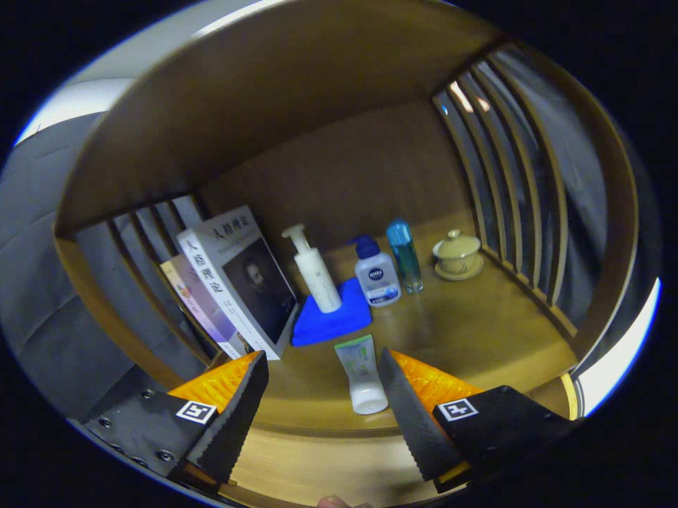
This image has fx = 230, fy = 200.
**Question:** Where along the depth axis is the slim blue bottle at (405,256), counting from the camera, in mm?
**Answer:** 358 millimetres

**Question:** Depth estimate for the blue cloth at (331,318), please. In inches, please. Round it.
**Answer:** 14 inches

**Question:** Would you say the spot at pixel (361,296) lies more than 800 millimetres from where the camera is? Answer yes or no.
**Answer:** no

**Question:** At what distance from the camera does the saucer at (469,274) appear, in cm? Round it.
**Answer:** 34 centimetres

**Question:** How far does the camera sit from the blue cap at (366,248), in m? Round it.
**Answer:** 0.35 metres

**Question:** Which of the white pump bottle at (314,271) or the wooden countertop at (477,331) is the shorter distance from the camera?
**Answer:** the wooden countertop

